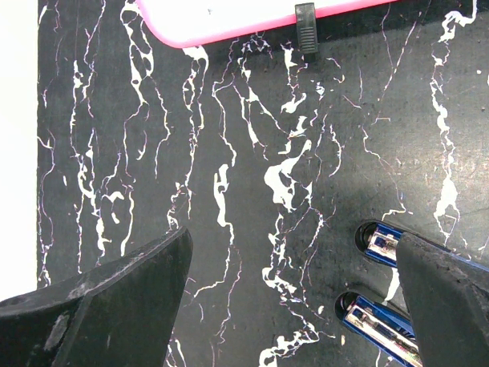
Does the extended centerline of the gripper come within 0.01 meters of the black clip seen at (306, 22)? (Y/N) N
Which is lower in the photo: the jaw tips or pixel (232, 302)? pixel (232, 302)
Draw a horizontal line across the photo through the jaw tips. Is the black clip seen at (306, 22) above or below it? above
